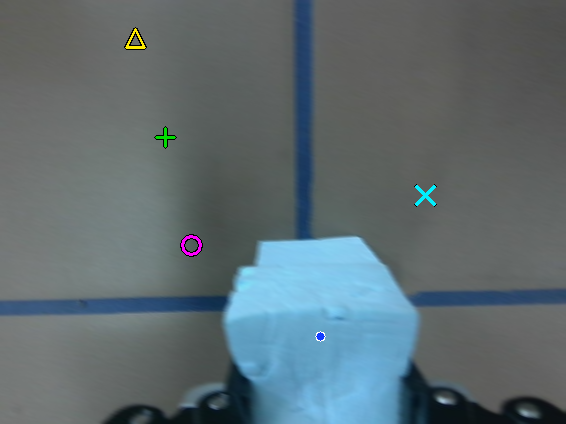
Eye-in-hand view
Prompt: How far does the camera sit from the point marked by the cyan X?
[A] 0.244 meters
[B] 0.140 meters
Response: [A] 0.244 meters

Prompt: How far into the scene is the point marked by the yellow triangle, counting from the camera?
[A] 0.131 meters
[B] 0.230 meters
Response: [B] 0.230 meters

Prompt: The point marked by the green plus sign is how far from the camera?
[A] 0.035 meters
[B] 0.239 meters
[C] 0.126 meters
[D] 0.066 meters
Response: [B] 0.239 meters

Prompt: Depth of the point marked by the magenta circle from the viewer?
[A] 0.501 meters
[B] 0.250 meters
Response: [B] 0.250 meters

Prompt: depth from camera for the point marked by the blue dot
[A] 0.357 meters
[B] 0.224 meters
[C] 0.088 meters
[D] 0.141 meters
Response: [D] 0.141 meters

